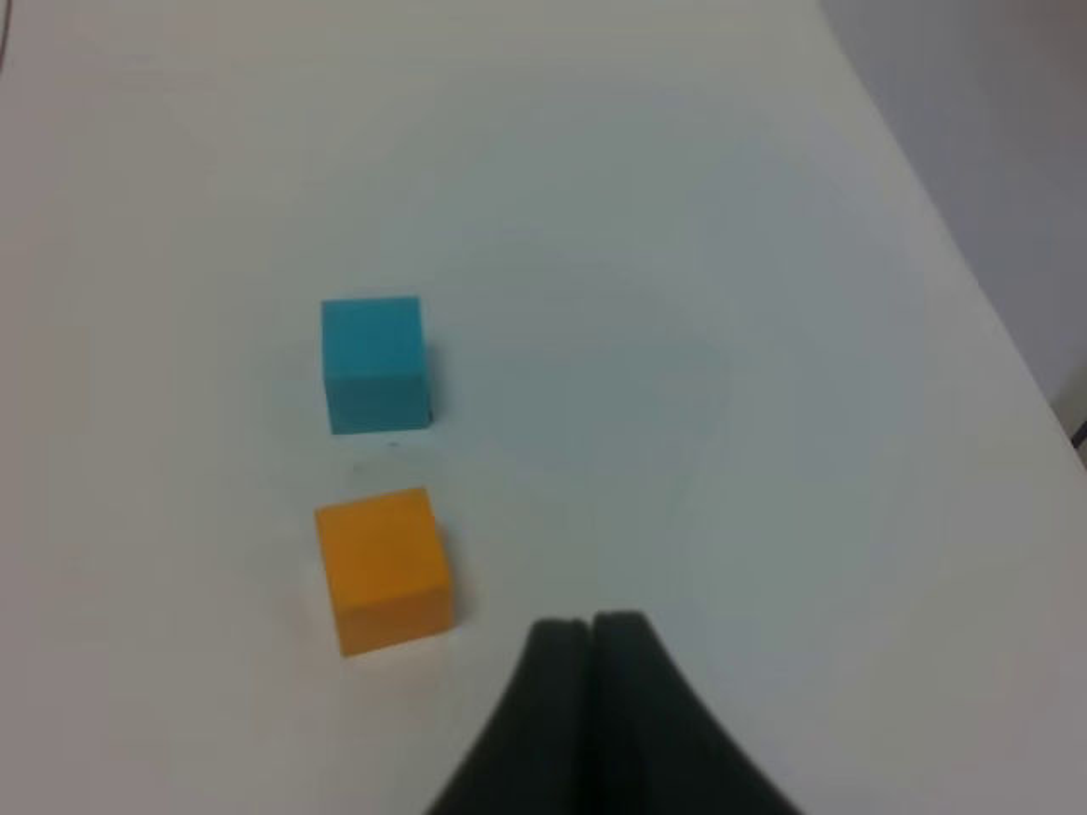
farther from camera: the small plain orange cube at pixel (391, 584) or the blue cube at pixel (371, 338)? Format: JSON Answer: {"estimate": "blue cube"}
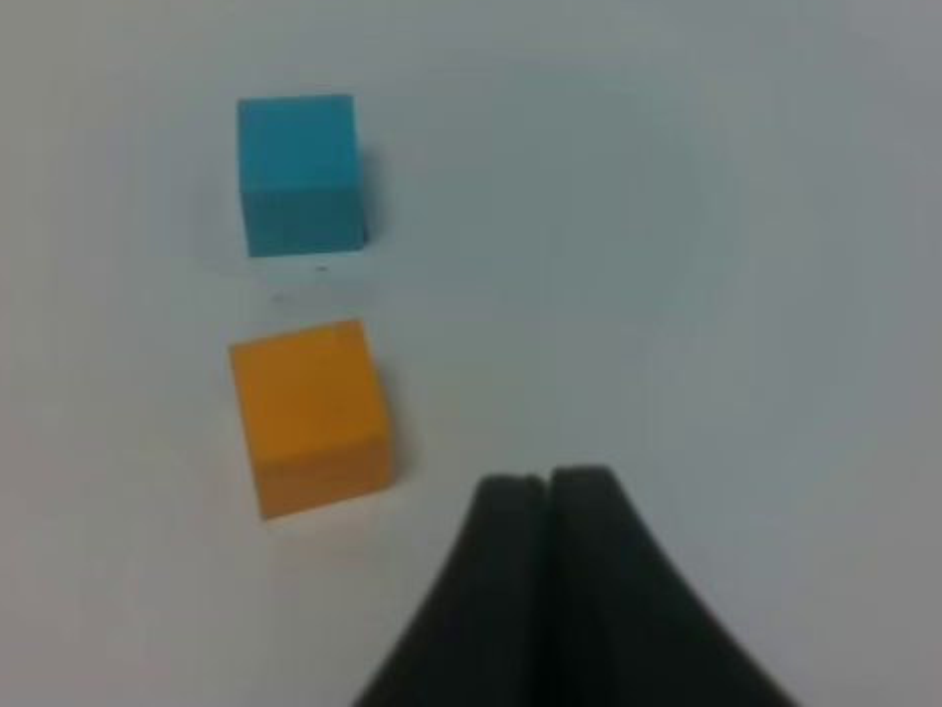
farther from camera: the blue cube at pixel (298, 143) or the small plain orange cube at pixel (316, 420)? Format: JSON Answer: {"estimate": "blue cube"}
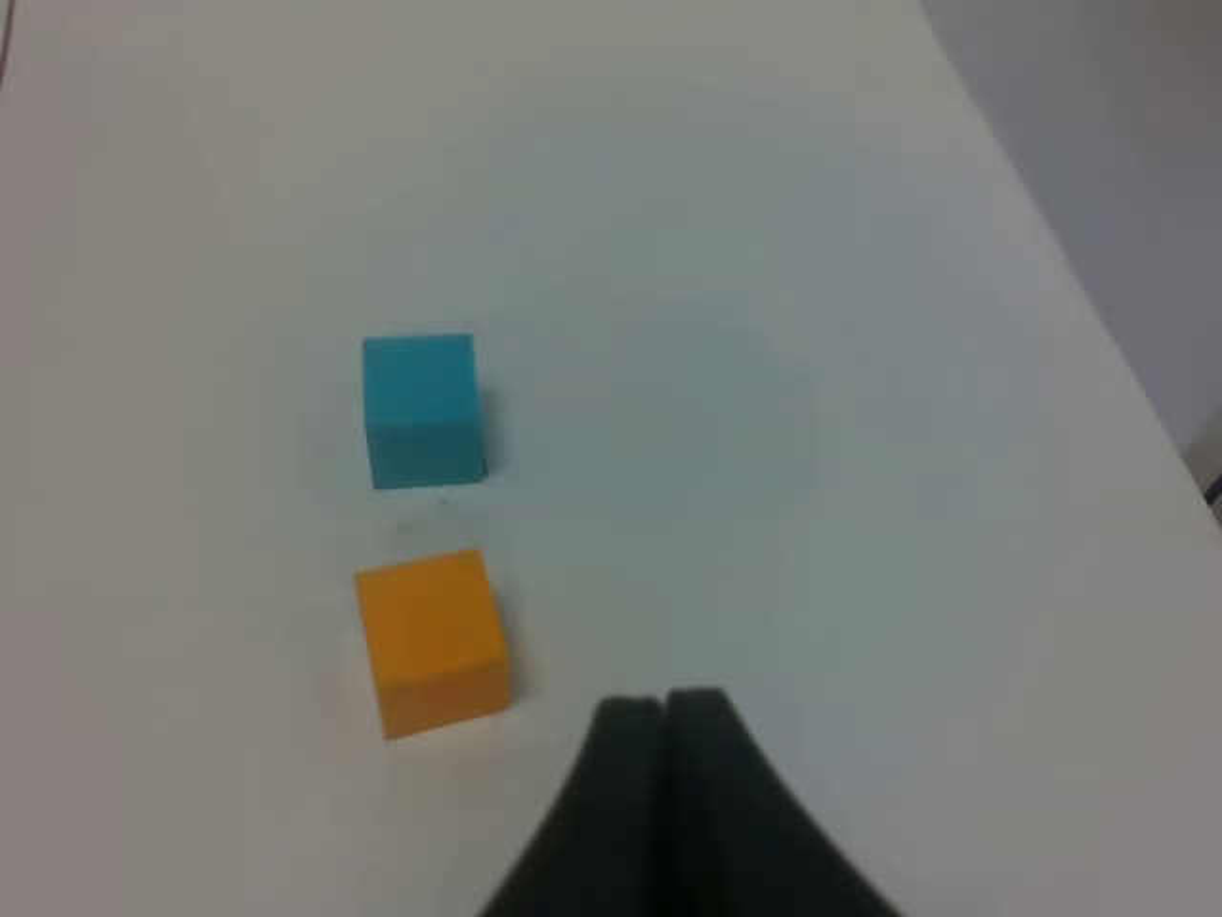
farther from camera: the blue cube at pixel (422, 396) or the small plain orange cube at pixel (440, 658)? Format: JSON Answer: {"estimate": "blue cube"}
